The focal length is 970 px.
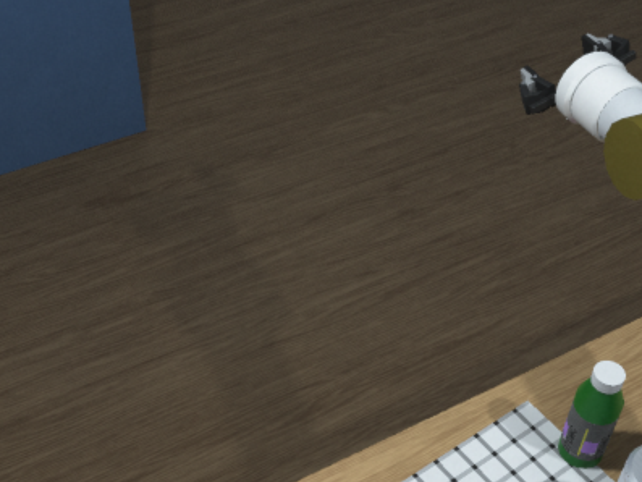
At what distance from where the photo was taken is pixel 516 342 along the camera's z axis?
1.921 metres

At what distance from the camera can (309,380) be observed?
1.839 metres

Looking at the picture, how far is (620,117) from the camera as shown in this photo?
0.977 meters

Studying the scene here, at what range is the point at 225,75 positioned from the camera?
255.4 cm

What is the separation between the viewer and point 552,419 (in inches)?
40.69

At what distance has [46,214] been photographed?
2156 mm

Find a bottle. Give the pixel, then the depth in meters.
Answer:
(592,416), 0.930 meters
